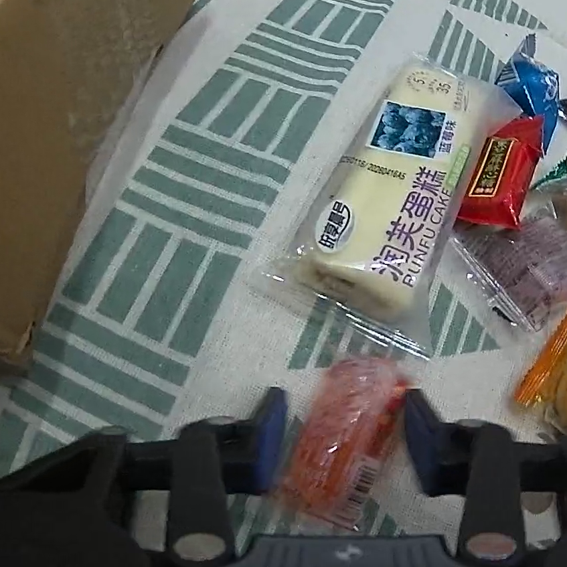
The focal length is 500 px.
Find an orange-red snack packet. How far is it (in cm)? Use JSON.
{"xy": [345, 438], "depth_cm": 14.1}
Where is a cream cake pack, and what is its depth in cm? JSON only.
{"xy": [391, 197], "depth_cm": 16.6}
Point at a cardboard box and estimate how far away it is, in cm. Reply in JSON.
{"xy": [38, 117], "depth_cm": 10.1}
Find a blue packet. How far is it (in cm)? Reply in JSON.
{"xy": [529, 82], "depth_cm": 21.6}
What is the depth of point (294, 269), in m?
0.172
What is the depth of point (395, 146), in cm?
17.8
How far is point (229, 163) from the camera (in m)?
0.183
